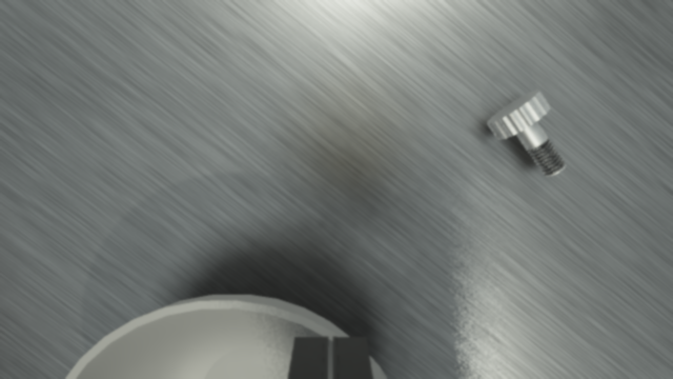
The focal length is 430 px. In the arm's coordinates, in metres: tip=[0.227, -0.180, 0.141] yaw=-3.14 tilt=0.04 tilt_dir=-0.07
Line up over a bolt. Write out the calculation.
Bolt: at (528, 130)
Spot straight below the gripper: (339, 249)
Gap right in the picture ≈ 0.078 m
Gap up in the picture ≈ 0.056 m
Picture right, in the arm's axes = (cos(yaw), sin(yaw)) = (cos(-3.14), sin(-3.14)) = (-1.000, -0.002)
Picture up, in the arm's axes = (-sin(yaw), cos(yaw)) = (0.002, -1.000)
Move = gap right * picture right + gap up * picture up = 0.078 * (-1.000, -0.002) + 0.056 * (0.002, -1.000) = (-0.078, -0.056) m
New position = tip + move = (0.227, -0.180) + (-0.078, -0.056) = (0.149, -0.236) m
Distance to move = sqrt((-0.078)^2 + (-0.056)^2) = 0.096 m
Lined up to begin with (within 0.02 m)? 0.096 >= 0.02, so no
